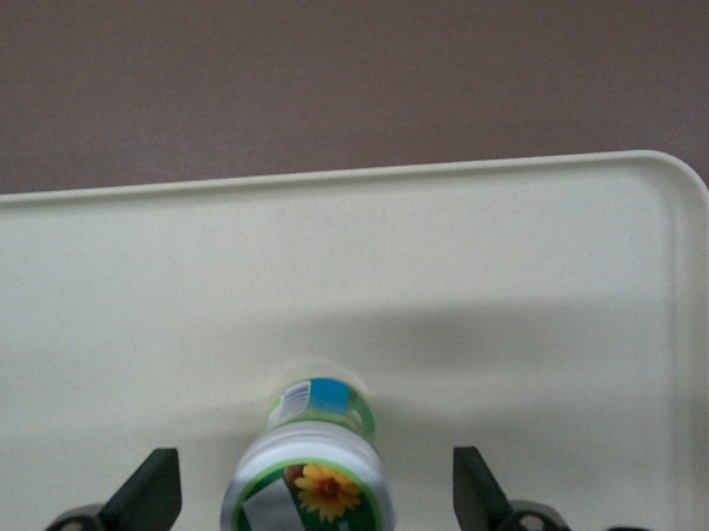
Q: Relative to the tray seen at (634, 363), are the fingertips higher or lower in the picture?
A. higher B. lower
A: B. lower
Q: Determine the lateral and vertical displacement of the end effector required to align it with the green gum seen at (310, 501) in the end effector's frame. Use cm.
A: 0.2 cm to the left, then 0.9 cm down
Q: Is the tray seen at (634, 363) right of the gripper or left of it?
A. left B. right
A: B. right
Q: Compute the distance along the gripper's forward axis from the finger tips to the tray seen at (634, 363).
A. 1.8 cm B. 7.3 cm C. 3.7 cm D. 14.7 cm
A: B. 7.3 cm
